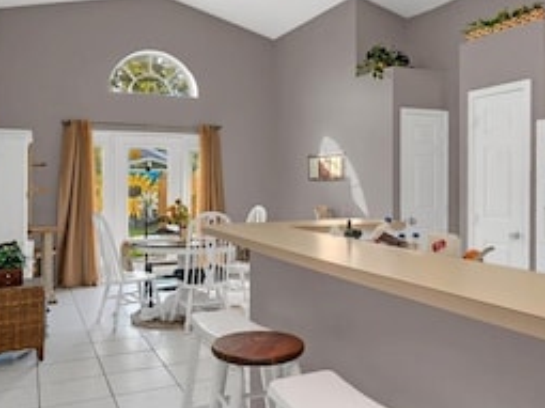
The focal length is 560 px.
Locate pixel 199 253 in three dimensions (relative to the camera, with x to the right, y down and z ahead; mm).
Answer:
(-638, 437, 5175)

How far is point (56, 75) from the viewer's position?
7203 millimetres

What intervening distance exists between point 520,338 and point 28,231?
5150 mm

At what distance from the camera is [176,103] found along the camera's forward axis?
7.77 metres

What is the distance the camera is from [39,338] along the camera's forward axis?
420 centimetres

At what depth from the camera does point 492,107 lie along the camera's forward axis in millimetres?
4504

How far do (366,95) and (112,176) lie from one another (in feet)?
11.7

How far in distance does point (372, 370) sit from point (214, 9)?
6.67 m

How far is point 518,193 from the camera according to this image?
4271mm

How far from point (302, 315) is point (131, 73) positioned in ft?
19.7

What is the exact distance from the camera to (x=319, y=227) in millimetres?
3626

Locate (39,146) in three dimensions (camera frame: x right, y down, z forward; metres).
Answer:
(-2.88, -0.74, 7.20)

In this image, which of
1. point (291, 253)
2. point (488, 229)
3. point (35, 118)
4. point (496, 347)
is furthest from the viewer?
point (35, 118)

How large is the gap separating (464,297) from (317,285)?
1.19 m

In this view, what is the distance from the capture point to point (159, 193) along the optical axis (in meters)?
7.86

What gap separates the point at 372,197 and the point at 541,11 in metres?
2.71

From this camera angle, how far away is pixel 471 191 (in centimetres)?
473

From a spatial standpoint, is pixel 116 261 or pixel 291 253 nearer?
pixel 291 253

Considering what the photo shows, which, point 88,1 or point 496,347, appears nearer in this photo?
point 496,347

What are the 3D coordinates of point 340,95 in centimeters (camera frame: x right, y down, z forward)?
(86, -134, 672)

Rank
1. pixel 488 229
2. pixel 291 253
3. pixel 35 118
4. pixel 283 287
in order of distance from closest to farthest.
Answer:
pixel 291 253
pixel 283 287
pixel 488 229
pixel 35 118

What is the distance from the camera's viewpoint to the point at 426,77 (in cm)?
603
